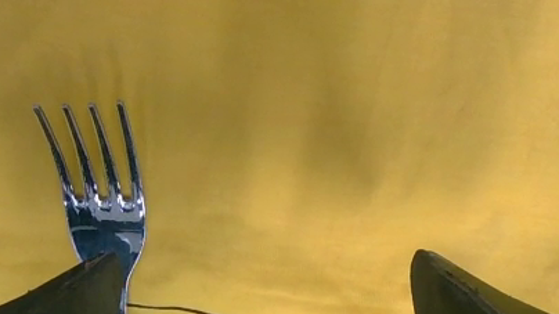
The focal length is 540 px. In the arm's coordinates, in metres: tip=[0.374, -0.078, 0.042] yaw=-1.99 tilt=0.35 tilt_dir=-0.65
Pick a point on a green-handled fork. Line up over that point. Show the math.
Green-handled fork: at (105, 235)
Where the gripper would land: (258, 218)
Offset right in the picture ≈ -0.048 m
Offset up in the picture ≈ -0.003 m
Picture right, in the arm's axes = (cos(yaw), sin(yaw)) = (cos(-1.99), sin(-1.99)) = (-0.407, -0.913)
Picture up, in the arm's axes = (-sin(yaw), cos(yaw)) = (0.913, -0.407)
Move = offset right × picture right + offset up × picture up = -0.048 × (-0.407, -0.913) + (-0.003) × (0.913, -0.407) = (0.017, 0.045) m
New position = tip + move = (0.374, -0.078) + (0.017, 0.045) = (0.391, -0.033) m
Length of the move = √(0.017² + 0.045²) = 0.048 m
Lined up before the move (within 0.02 m)? 0.048 ≥ 0.02, so no
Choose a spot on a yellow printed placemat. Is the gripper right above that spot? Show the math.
Yellow printed placemat: at (364, 28)
Where the gripper would land: (258, 218)
Offset right in the picture ≈ 0.028 m
Offset up in the picture ≈ 0.058 m
Picture right, in the arm's axes = (cos(yaw), sin(yaw)) = (cos(-1.99), sin(-1.99)) = (-0.407, -0.913)
Picture up, in the arm's axes = (-sin(yaw), cos(yaw)) = (0.913, -0.407)
Move = offset right × picture right + offset up × picture up = 0.028 × (-0.407, -0.913) + 0.058 × (0.913, -0.407) = (0.042, -0.049) m
New position = tip + move = (0.374, -0.078) + (0.042, -0.049) = (0.416, -0.127) m
Length of the move = √(0.042² + (-0.049)²) = 0.065 m
Lined up (within 0.02 m)? 0.065 ≥ 0.02, so no
